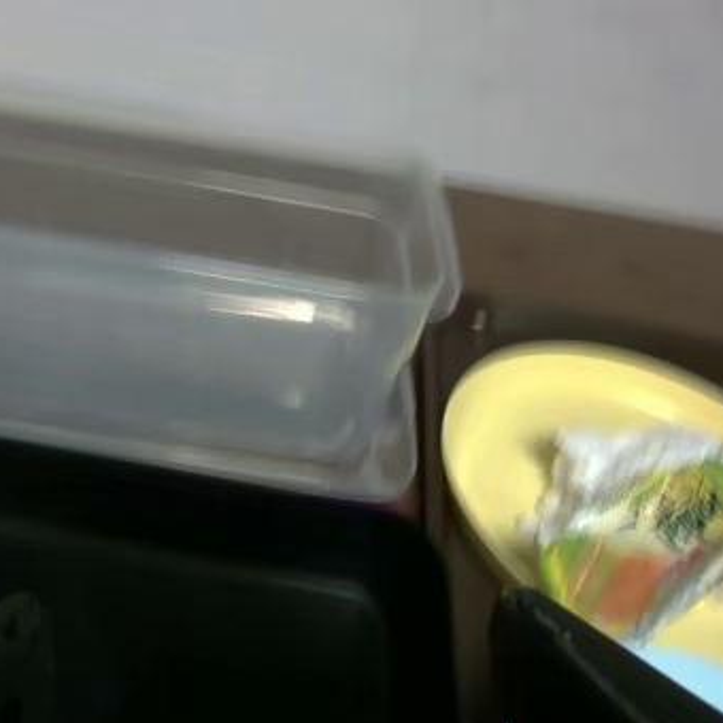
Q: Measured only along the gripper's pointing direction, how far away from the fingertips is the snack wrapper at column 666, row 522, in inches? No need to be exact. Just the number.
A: 6
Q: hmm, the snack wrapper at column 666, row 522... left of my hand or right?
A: right
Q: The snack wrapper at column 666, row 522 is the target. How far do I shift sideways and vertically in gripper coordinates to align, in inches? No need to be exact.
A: right: 6, down: 4
